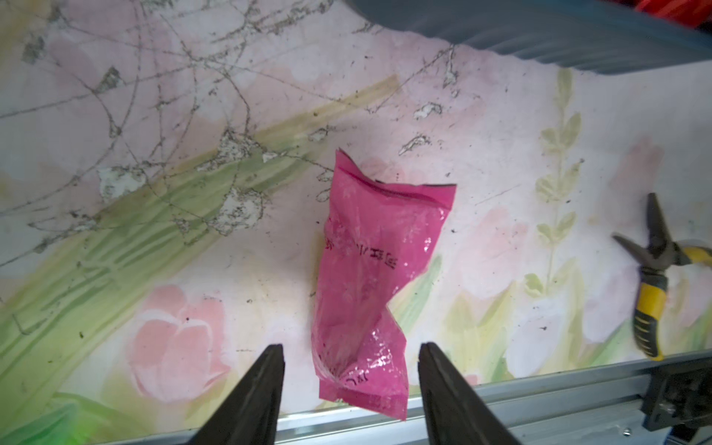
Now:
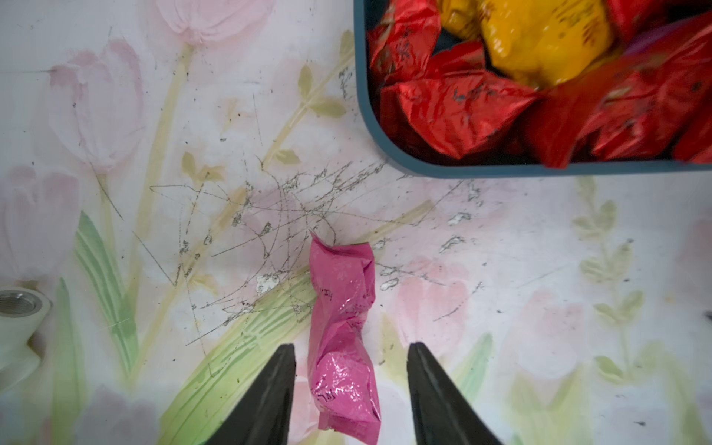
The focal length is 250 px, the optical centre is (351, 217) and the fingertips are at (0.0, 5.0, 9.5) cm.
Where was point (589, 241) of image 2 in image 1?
[550, 158]
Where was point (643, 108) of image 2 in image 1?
out of view
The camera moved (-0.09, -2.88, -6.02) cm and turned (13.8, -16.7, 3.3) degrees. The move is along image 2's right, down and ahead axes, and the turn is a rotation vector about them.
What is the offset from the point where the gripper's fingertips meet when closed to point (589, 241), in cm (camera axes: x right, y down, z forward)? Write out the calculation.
In image 1: (550, 158)
Lens distortion: small
With the camera's turn undone = (550, 158) rotated by (-13.8, 16.7, -3.3) degrees = (693, 193)
Disparity in x = 693 - 589 = 104 px
Pixels from centre = 693 - 351 = 342 px
Depth = (focal length * move right - pixels from centre * move ahead) / disparity = (250 * (-0.09) - 342 * (-6.02)) / 104 = (-22.5 - (-2058.84)) / 104 = 2036.34 / 104 = 19.6 cm
Right of the camera ≈ 18.8 cm
Down from the camera ≈ 1.8 cm
Offset = (right, down, depth) - fingertips = (18.8, 1.8, 19.6) - (0.0, 5.0, 9.5) = (18.8, -3.2, 10.1) cm
Would closing now pinch that exact spot? no
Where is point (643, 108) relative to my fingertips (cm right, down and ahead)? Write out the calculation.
In image 1: out of view, so can't triangulate
Depth by eye ≈ 12.8 cm
Right of the camera ≈ 15.1 cm
Down from the camera ≈ -5.2 cm
Offset = (right, down, depth) - fingertips = (15.1, -5.2, 12.8) - (0.0, 5.0, 9.5) = (15.1, -10.2, 3.3) cm
Would closing now pinch that exact spot? no
